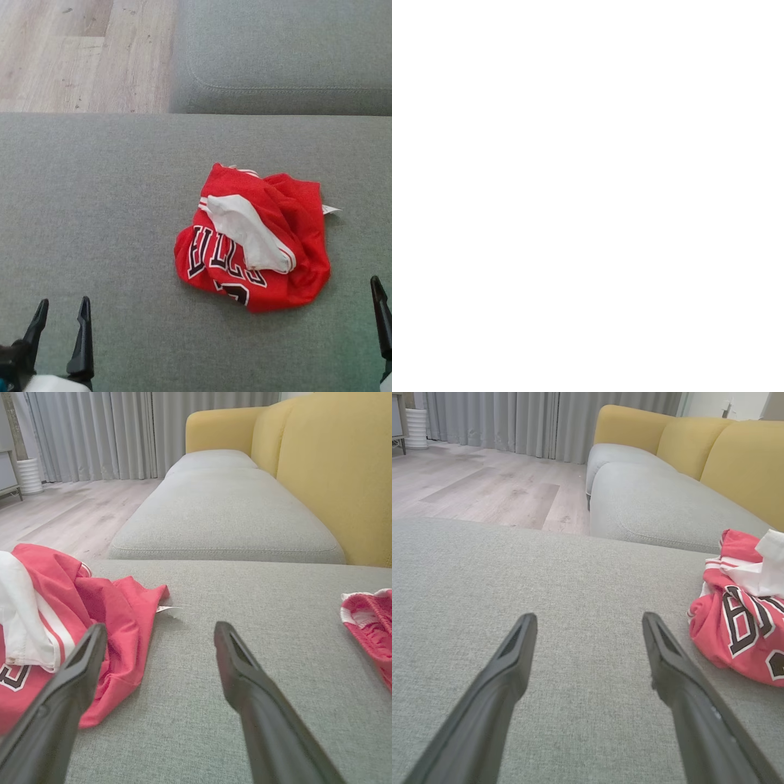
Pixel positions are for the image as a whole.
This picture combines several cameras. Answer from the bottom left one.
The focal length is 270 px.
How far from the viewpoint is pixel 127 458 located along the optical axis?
3.532 m

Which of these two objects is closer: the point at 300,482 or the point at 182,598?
the point at 182,598

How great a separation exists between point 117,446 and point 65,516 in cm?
180.1

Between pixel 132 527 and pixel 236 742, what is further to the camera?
pixel 132 527

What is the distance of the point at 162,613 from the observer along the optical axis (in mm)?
304

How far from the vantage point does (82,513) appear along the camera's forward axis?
2195 mm

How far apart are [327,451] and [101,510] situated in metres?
1.867

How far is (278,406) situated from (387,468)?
144.0 cm

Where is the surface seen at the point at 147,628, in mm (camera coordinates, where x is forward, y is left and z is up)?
(256, 48, -40)

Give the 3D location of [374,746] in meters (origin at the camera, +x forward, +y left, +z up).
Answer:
(0.190, -0.123, -0.109)

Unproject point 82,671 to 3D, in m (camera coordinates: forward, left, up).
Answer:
(0.076, 0.034, -0.025)

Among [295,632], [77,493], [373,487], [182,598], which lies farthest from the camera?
[77,493]

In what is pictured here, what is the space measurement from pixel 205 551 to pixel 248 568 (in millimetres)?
189

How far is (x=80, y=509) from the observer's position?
2.329 meters

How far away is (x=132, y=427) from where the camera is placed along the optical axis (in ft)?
11.015

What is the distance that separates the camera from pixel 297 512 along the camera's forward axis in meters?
0.771

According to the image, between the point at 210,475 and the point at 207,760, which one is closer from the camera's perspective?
the point at 207,760

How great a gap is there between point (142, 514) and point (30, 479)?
2.968m

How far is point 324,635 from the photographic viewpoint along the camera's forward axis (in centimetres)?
28.4

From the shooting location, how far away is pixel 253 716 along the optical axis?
7.2 centimetres

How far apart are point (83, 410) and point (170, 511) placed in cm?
348.0

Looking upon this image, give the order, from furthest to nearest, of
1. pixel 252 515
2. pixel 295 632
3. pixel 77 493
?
pixel 77 493
pixel 252 515
pixel 295 632

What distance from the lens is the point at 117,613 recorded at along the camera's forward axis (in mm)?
237
